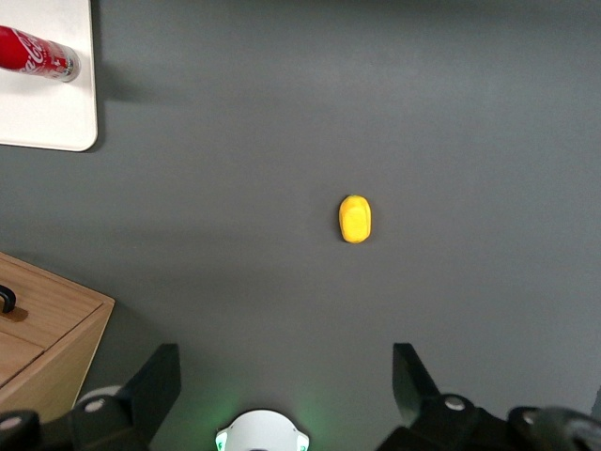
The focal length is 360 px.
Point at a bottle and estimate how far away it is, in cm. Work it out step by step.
Pixel: (25, 54)
Edges: (33, 74), (42, 39)
Apparent size = sqrt((42 - 33)^2 + (74 - 39)^2) = 36 px
Physical size: about 4.8 cm
Distance from the camera = focal length * physical size / apparent size = 360 * 4.8 / 36 = 48.0 cm
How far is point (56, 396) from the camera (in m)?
0.57
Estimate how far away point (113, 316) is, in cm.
65.9
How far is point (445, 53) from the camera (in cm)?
55.7
